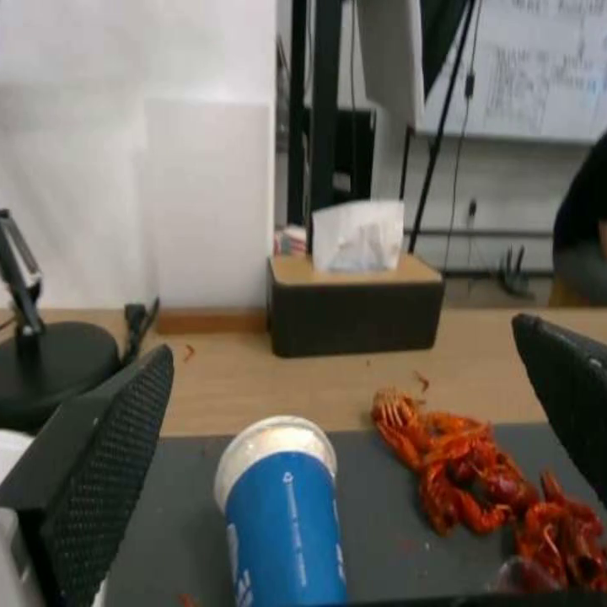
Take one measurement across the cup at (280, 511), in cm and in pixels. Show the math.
True size ≈ 7.4 cm
Edge pixels: (223, 516), (337, 507)
Size in pixels = √((337 − 223)² + (516 − 507)²) = 114 px
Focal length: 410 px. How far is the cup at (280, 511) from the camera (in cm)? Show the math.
Distance = focal length × true size ÷ size in pixels = 410 × 7.4 ÷ 114 = 26.6 cm
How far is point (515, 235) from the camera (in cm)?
286.0
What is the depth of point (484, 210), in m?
2.78
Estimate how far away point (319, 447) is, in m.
0.29
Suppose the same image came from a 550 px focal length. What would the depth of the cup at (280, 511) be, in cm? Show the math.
Distance = focal length × true size ÷ size in pixels = 550 × 7.4 ÷ 114 = 35.7 cm
